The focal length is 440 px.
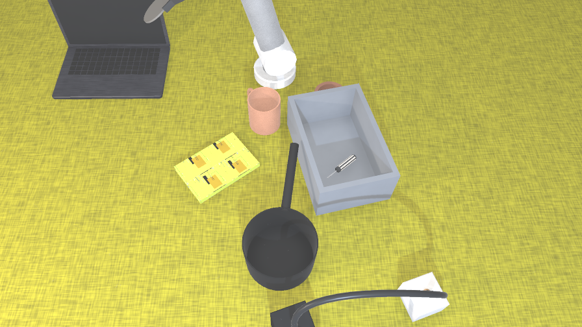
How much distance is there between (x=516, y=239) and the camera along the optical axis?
43.12 inches

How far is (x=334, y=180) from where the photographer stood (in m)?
1.170

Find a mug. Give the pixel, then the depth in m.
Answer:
[264,104], 1.264 m

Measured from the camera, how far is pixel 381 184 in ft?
3.481

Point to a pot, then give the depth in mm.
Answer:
[280,240], 1076 mm

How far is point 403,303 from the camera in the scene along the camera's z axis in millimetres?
1005

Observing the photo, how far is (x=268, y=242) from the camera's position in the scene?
107.3cm

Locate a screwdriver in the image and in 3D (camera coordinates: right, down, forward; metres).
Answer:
(344, 164), at (0.143, 0.003, 1.179)

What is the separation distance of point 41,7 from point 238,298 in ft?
4.034

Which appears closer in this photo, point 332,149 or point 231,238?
point 231,238

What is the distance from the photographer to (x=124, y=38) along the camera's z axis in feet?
4.538

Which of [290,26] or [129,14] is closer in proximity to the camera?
[129,14]

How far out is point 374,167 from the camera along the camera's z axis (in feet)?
3.848

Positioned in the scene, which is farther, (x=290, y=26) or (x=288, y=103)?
(x=290, y=26)

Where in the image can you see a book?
(216, 167)

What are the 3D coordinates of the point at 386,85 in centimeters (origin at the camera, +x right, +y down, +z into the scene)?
(29.3, -23.9, 135.6)

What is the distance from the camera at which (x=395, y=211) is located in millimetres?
1129

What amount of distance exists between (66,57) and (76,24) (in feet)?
0.361

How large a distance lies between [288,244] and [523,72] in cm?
94.5

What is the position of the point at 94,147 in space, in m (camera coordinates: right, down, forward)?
(-0.540, -0.044, 1.212)

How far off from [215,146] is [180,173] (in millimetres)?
121
